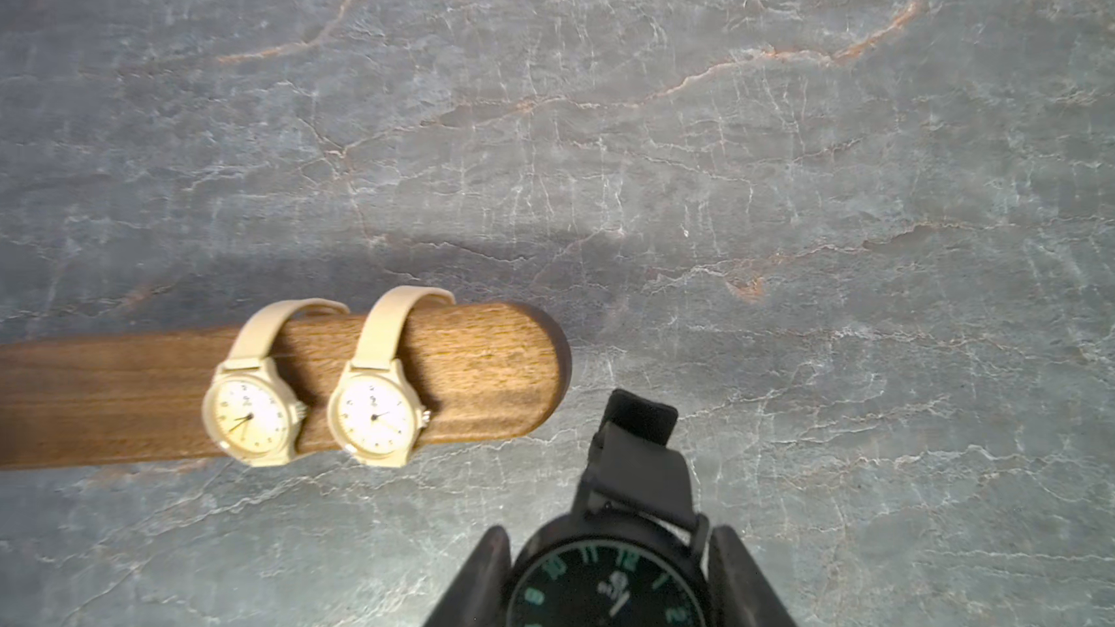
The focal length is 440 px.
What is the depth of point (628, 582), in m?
0.077
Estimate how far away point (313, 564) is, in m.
0.229
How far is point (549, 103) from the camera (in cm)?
28.5
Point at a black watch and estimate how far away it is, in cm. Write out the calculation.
Position in the image: (607, 596)
Opposite edges: (521, 550), (704, 548)
Span in the image = sqrt((704 - 521)^2 + (550 - 548)^2) = 183 px
Real span: about 3.3 cm
Depth = focal length * real span / span in the image = 440 * 3.3 / 183 = 7.9 cm
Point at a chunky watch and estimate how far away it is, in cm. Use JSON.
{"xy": [250, 408], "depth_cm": 15.8}
